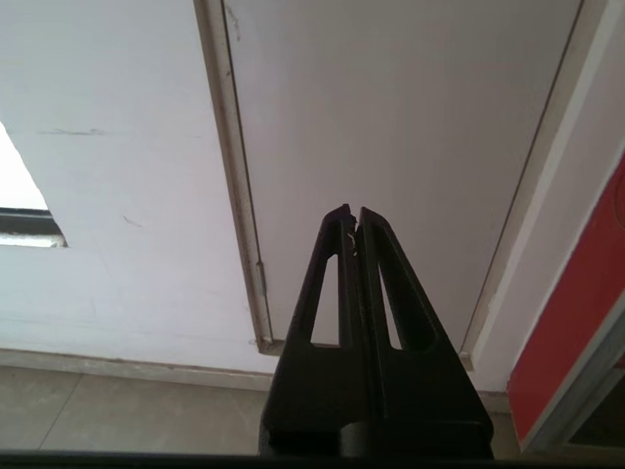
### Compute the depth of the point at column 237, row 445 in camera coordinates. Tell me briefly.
113cm or so.

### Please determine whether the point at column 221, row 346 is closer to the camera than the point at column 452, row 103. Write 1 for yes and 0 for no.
0

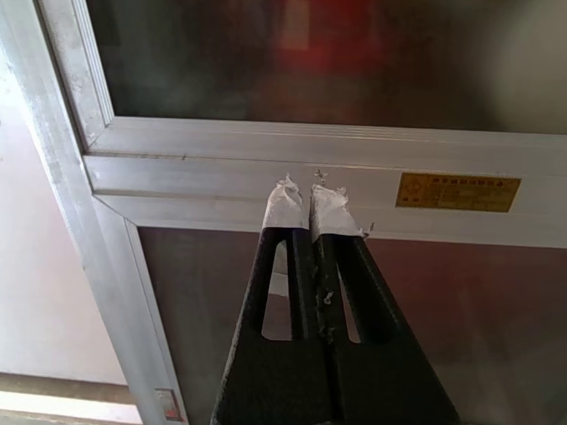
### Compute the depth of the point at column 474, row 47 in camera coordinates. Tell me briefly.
32cm or so.

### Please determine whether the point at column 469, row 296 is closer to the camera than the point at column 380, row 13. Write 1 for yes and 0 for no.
0

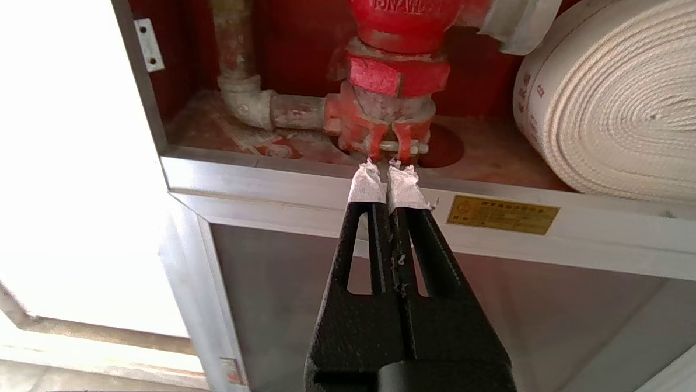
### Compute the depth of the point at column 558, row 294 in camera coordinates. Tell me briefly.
40cm or so.

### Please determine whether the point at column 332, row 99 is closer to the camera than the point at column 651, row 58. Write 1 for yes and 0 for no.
0

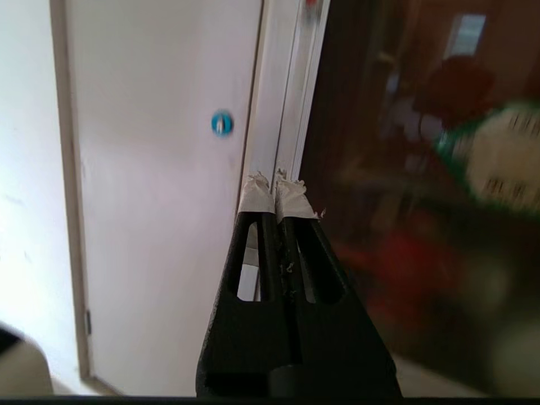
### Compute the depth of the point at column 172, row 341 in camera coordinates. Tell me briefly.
104cm or so.

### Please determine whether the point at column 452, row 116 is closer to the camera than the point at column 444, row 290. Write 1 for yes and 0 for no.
1

